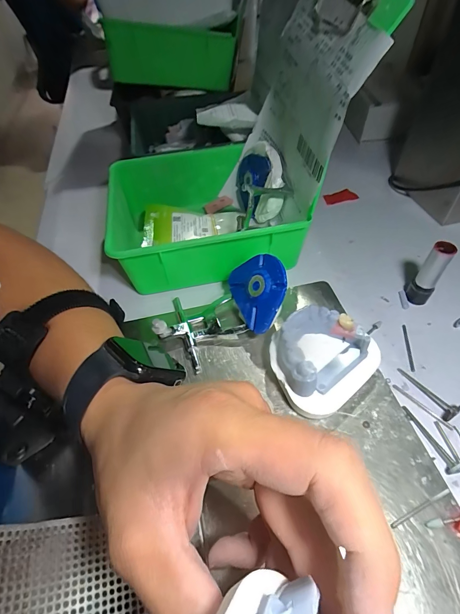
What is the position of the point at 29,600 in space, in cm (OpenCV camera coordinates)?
(-9.0, 13.2, 14.8)

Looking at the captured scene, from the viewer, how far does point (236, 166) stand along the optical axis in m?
0.36

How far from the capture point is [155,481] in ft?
0.39

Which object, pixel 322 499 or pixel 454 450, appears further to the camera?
pixel 454 450

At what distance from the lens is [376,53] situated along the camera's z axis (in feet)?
0.61

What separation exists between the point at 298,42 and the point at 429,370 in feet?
0.89

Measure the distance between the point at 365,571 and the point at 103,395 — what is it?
13.1cm

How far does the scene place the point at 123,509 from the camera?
0.12 m

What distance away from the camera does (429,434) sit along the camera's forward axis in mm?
223

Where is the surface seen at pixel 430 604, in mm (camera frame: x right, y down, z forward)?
(103, 153, 169)

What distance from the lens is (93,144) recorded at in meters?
0.55

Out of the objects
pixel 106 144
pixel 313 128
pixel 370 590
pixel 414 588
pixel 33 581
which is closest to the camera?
pixel 370 590

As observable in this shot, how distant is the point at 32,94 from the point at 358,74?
2614mm

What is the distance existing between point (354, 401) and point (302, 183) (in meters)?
0.18

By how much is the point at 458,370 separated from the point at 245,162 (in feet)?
0.90

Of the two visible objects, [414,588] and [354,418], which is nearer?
[414,588]

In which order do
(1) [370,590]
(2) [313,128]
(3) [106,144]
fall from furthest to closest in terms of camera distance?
1. (3) [106,144]
2. (2) [313,128]
3. (1) [370,590]

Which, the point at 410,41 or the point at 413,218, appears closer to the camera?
the point at 413,218

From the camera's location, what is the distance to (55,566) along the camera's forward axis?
160mm

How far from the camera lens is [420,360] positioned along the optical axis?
0.836ft

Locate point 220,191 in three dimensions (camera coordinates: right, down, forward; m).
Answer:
(-0.011, -0.136, 0.386)

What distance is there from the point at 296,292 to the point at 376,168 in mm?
240

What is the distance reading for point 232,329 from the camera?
27.2 cm
